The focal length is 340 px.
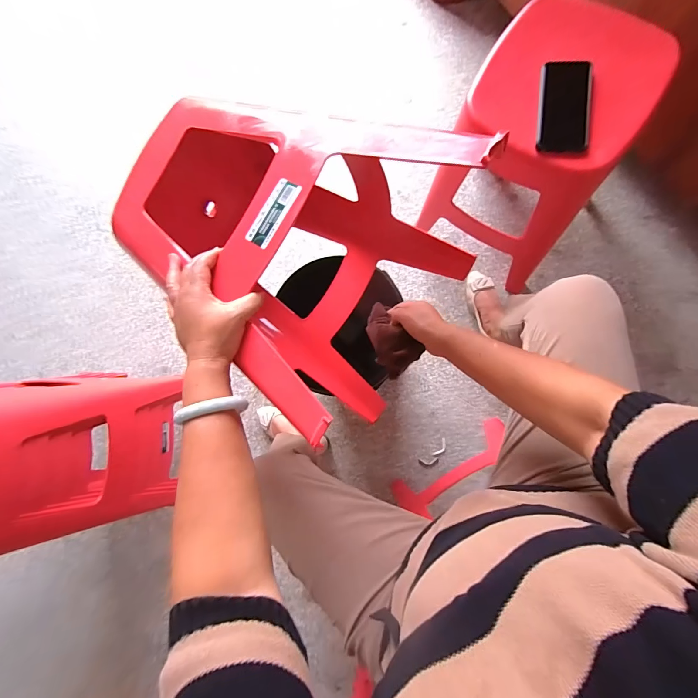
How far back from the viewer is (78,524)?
2.316ft

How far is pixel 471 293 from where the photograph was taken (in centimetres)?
99.0

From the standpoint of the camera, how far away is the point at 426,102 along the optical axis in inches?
43.76

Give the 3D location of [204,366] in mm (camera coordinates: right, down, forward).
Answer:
(-152, 19, 360)

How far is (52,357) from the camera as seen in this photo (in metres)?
1.208

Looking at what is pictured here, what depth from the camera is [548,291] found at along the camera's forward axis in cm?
59.8

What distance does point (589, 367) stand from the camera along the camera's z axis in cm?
55.0

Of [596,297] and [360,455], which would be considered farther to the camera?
[360,455]

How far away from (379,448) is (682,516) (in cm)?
84.4

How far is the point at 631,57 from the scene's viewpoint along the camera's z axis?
55.5 cm

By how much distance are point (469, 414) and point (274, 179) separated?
841 mm

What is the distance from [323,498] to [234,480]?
265 mm

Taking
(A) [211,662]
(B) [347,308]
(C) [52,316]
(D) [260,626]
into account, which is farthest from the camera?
(C) [52,316]

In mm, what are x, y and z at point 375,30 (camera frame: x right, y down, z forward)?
(96, -1156, 1240)

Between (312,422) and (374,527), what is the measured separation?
0.275 m

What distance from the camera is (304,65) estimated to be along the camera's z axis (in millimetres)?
1358

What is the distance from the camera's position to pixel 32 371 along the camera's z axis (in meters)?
1.284

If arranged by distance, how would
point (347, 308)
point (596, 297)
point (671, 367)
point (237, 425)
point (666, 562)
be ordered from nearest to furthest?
1. point (666, 562)
2. point (237, 425)
3. point (596, 297)
4. point (347, 308)
5. point (671, 367)

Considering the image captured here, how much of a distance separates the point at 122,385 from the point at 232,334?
0.666 m

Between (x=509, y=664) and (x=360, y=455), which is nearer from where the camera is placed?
(x=509, y=664)

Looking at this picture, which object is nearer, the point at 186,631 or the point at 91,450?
the point at 186,631

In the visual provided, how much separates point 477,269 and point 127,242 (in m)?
0.899

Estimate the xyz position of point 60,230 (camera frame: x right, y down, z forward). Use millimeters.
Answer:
(-1061, -437, 1256)
